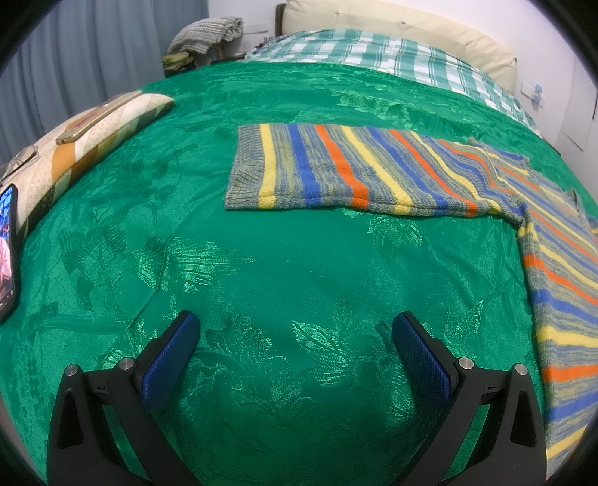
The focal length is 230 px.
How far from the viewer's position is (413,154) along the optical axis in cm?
17.6

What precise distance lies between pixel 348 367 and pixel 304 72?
617 millimetres

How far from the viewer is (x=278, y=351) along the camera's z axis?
8.7cm

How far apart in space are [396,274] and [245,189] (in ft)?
0.34

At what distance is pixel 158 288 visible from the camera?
103mm

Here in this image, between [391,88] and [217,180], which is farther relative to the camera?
[391,88]

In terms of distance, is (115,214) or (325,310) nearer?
(325,310)

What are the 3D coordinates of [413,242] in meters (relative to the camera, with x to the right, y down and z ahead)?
(0.067, -0.003, 0.119)

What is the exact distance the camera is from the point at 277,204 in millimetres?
135

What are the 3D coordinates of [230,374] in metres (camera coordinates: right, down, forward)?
(-0.026, 0.052, 0.080)

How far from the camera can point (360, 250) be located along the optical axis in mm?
116

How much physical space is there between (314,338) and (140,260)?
0.346 feet

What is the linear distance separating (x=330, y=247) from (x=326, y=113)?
0.630 feet

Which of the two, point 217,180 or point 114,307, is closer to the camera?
point 114,307

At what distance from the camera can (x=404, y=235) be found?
12.2 centimetres

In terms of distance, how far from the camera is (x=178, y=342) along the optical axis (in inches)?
2.91

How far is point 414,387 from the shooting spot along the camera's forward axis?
74mm

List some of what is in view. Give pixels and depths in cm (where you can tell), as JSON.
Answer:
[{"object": "striped sweater", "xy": [552, 261]}, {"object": "plaid sheet", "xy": [373, 56], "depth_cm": 79.2}, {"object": "cream headboard", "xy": [392, 26]}]
